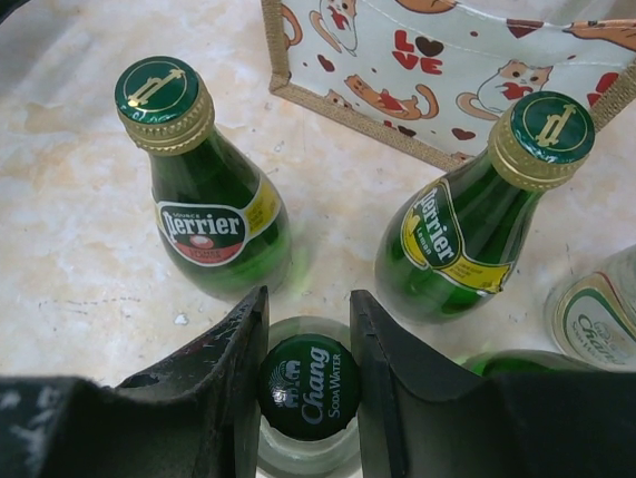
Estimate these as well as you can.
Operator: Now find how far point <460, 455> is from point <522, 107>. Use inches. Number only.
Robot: 4.4
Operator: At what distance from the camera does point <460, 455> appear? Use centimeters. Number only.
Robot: 4.8
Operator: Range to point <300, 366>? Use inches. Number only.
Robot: 4.4
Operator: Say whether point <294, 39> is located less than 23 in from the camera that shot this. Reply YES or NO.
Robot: YES
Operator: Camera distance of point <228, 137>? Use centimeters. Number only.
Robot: 33.8
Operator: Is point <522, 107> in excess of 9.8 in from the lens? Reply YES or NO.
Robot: NO
